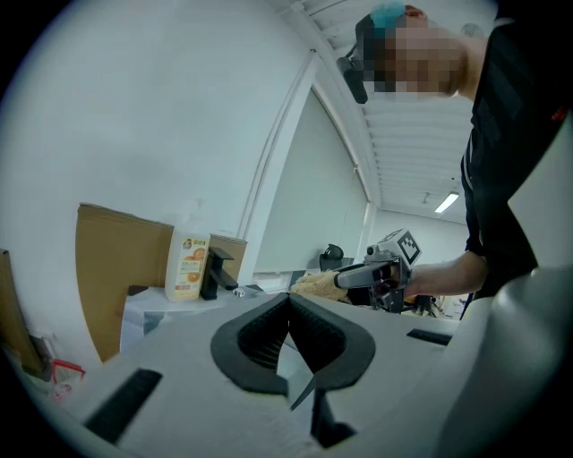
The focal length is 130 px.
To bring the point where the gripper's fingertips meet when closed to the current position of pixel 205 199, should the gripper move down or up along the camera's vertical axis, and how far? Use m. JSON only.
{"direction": "up", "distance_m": 0.153}

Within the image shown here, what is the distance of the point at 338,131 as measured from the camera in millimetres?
1673

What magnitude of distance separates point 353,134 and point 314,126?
98.5 centimetres

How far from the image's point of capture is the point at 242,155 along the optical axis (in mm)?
524

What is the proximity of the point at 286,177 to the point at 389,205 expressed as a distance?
451.0cm

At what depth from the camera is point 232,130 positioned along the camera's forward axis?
46.4cm

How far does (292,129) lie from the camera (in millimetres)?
680

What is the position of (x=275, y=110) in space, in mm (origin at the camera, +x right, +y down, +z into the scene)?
(-64, -637, 599)

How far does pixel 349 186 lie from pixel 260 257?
6.838 feet

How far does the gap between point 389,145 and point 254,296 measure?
3082mm

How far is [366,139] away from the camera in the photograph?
1904 millimetres

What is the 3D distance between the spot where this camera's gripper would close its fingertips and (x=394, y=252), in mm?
219

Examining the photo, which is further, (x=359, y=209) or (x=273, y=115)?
(x=359, y=209)

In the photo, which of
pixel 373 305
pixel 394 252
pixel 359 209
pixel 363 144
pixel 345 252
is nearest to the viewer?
pixel 394 252

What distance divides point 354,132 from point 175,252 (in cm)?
250.7

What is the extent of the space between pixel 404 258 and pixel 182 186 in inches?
24.49

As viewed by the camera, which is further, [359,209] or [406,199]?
[406,199]

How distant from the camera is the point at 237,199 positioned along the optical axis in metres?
0.546

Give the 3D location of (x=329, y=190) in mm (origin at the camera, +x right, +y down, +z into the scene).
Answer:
(529, -465, 1623)

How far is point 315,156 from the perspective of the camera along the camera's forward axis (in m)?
1.306

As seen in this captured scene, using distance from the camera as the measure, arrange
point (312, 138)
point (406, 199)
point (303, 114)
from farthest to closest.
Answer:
1. point (406, 199)
2. point (312, 138)
3. point (303, 114)

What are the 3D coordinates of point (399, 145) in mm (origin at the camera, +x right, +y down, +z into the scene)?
(2044, -1484, 1793)

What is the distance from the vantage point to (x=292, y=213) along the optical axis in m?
1.139

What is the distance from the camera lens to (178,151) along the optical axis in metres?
0.342

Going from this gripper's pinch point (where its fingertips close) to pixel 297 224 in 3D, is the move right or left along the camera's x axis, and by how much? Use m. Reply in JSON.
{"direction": "right", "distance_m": 0.089}

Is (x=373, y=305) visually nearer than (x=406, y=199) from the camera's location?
Yes

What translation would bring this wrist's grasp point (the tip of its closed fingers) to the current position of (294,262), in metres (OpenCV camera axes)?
(0.060, 0.289, 1.155)
